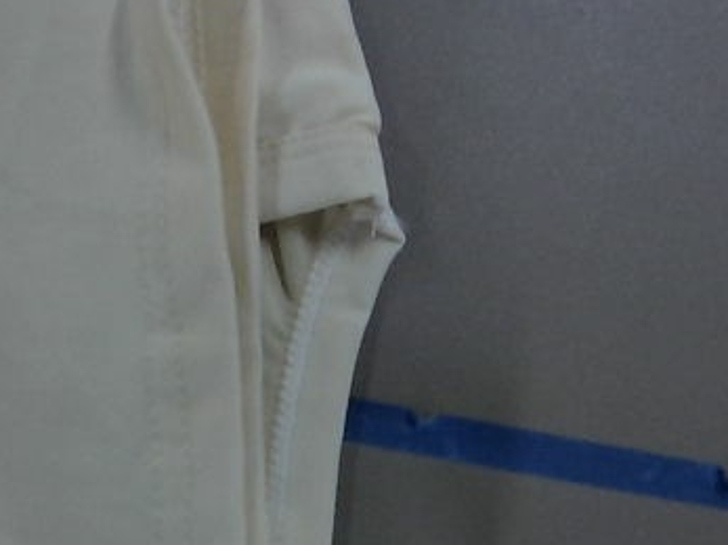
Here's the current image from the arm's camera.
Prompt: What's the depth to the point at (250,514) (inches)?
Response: 8.1 in.

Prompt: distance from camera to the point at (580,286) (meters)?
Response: 0.231 m.

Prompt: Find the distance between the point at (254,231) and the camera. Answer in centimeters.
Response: 21.1 cm.

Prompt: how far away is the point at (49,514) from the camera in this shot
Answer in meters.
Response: 0.202 m.

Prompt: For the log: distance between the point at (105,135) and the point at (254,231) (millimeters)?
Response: 41 mm.

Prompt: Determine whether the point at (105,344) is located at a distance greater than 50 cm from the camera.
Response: No.

